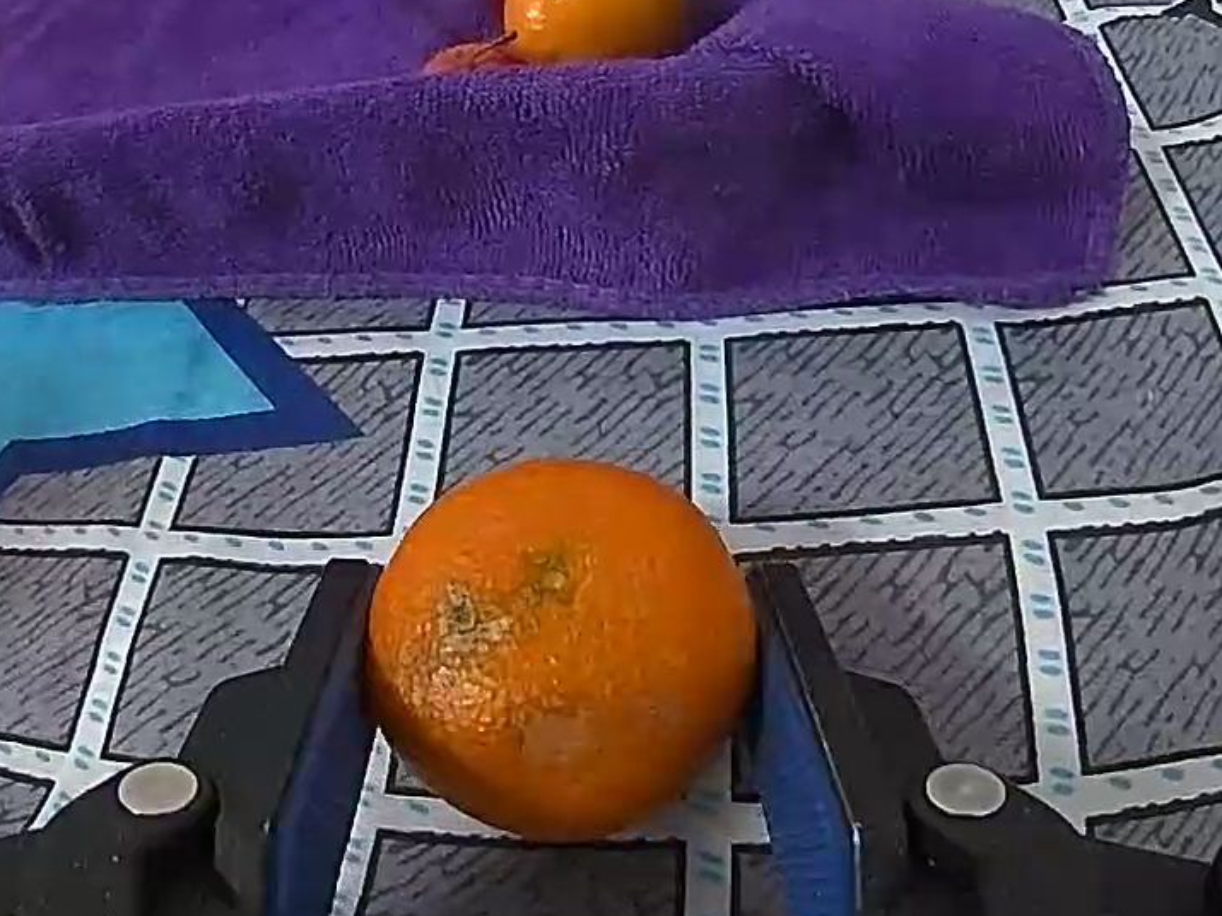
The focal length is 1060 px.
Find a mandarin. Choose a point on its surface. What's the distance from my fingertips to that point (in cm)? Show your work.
Where the fingertips would meet: pixel (570, 611), depth ≈ 12.9 cm
Mandarin: pixel (563, 646), depth ≈ 9.5 cm
Forward = object depth − fingertip depth = 9.5 − 12.9 = -3.4 cm
Right of the fingertips ≈ -0.1 cm
Down from the fingertips ≈ -0.6 cm
Total distance = √(forward² + right² + down²) = √((-3.4)² + (-0.1)² + (-0.6)²) = 3.5 cm
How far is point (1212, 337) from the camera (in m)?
0.142
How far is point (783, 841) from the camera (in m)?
0.088
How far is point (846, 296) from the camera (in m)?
0.161
